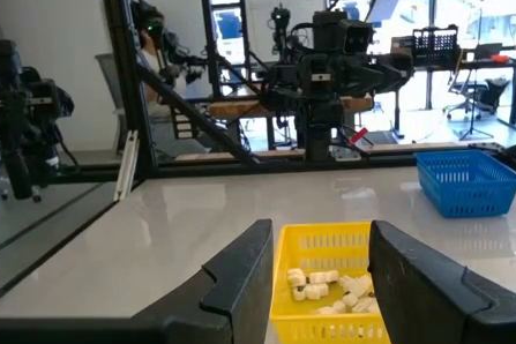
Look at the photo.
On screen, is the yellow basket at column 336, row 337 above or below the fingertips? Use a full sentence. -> The yellow basket at column 336, row 337 appears below the fingertips in the 2D image.
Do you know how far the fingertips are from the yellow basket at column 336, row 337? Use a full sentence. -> The distance from the fingertips to the yellow basket at column 336, row 337 is 21.9 centimeters.
